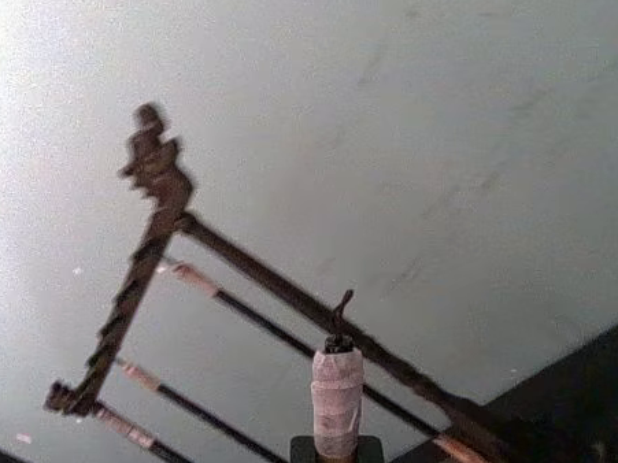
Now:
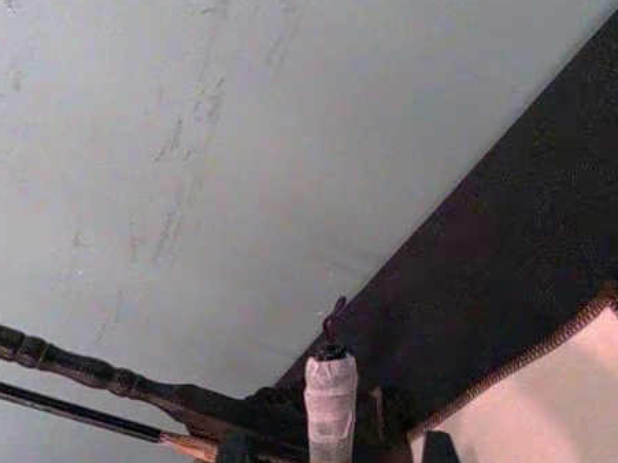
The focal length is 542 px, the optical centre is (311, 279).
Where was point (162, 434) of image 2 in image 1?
[439, 435]
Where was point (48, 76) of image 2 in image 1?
[365, 138]
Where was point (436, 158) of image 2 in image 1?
out of view
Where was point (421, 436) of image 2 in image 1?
out of view
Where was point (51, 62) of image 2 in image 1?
[372, 128]
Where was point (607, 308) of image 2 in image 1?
out of view
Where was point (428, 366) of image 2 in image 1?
out of view
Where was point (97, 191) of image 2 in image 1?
[364, 230]
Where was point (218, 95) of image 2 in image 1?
[497, 172]
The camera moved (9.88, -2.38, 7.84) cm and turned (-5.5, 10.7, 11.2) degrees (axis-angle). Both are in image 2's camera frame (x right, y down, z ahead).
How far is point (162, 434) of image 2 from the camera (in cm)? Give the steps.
Match in image 1: (439, 435)
Lens distortion: small
Without the rotation = (439, 435) rotated by (5.5, -10.7, -11.2) degrees = (356, 360)
Parallax in x = 356 − 162 = 194 px
Pixels from centre = 356 − 311 = 45 px
Depth = (focal length × move right − pixels from centre × move ahead) ÷ parallax = (542 × 9.88 − 45 × 7.84) ÷ 194 = (5354.96 − 352.8) ÷ 194 = 5002.16 ÷ 194 = 25.8 cm
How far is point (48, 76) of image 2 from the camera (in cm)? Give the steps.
Match in image 1: (365, 138)
Lens distortion: small
Without the rotation = (365, 138) rotated by (5.5, -10.7, -11.2) degrees = (229, 82)
Parallax in x = 229 − 48 = 181 px
Pixels from centre = 229 − 311 = -82 px
Depth = (focal length × move right − pixels from centre × move ahead) ÷ parallax = (542 × 9.88 − (-82) × 7.84) ÷ 181 = (5354.96 − (-642.88)) ÷ 181 = 5997.84 ÷ 181 = 33.1 cm
